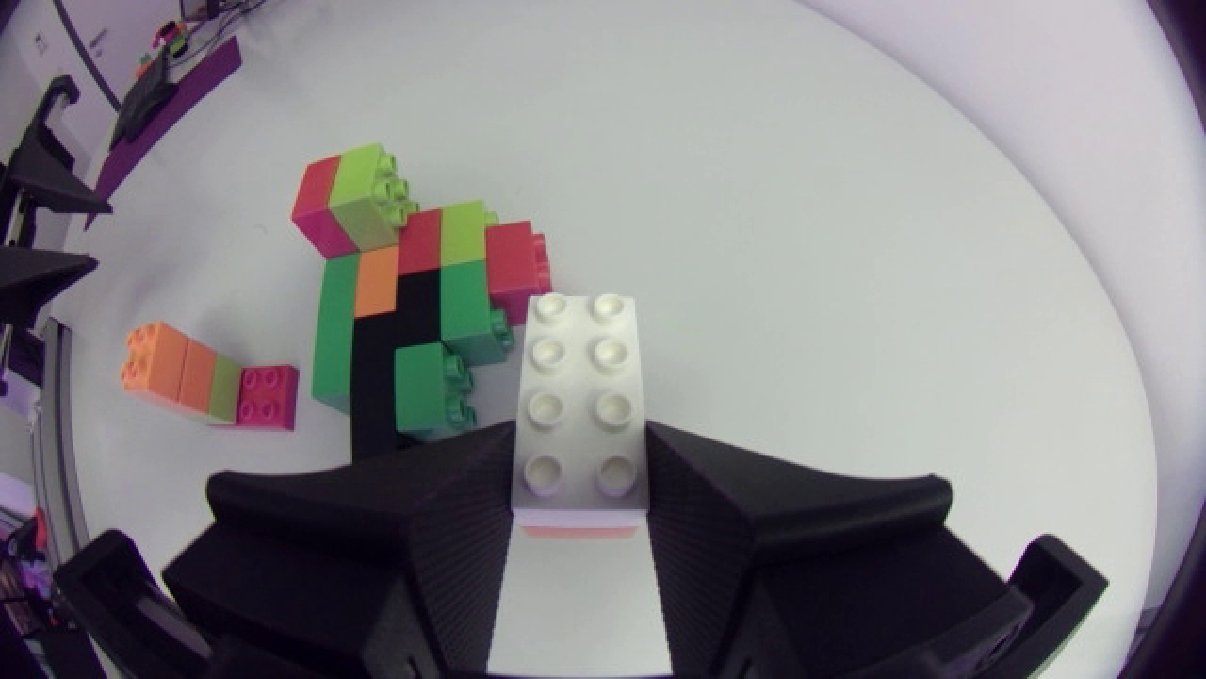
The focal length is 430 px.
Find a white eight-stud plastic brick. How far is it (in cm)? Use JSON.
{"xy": [583, 397], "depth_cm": 10.8}
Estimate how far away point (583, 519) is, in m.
0.095
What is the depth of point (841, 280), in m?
0.192
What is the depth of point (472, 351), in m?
0.163
